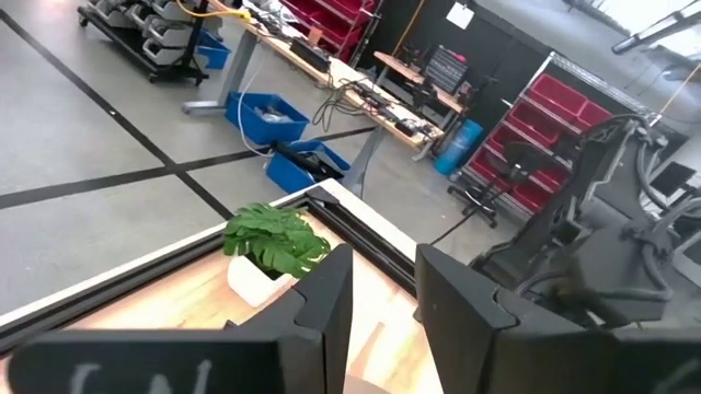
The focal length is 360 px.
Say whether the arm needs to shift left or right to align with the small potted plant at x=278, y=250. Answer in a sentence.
Relative to my fingers, the small potted plant at x=278, y=250 is on my left.

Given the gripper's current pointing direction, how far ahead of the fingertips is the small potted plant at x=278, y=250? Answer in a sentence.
In the pointing direction, the distance still to close between the jaws and the small potted plant at x=278, y=250 is 0.269 m.

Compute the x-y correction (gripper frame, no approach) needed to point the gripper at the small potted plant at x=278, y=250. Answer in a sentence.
To line the gripper up with the small potted plant at x=278, y=250 in its own frame, it should move 0.098 m to the left and 0.139 m down.

